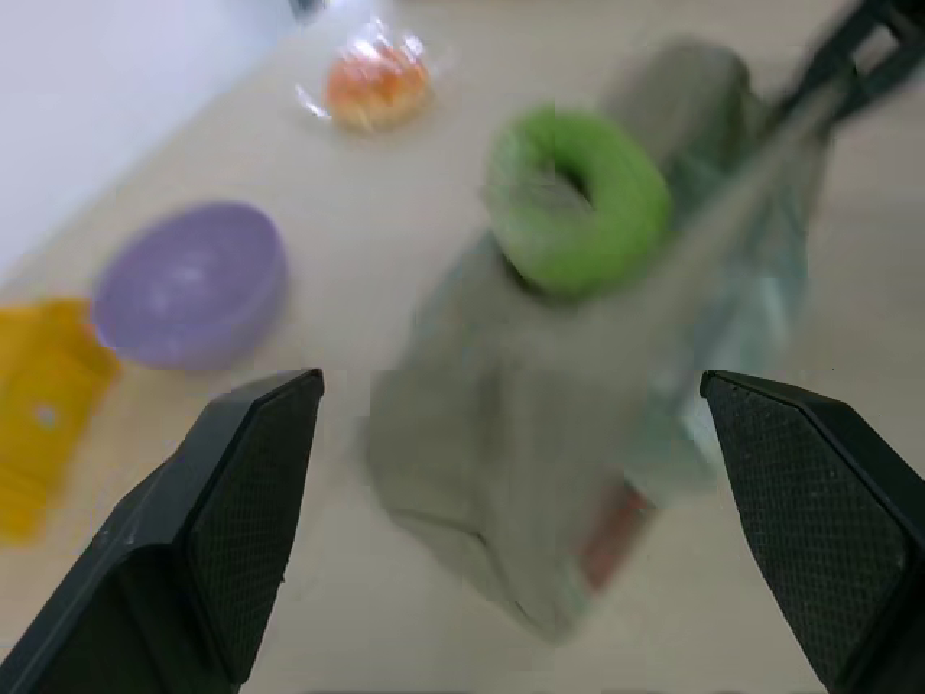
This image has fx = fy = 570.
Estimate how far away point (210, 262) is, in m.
0.421
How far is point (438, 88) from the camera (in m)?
0.539
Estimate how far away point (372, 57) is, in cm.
52.8
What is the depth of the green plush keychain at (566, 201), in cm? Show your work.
Real span ≈ 5.4 cm
Endpoints: (503, 248), (638, 148)
Span in the image = √((638 - 503)² + (248 - 148)²) = 168 px
Distance from the camera = focal length · real span / span in the image = 570 · 5.4 / 168 = 18.3 cm
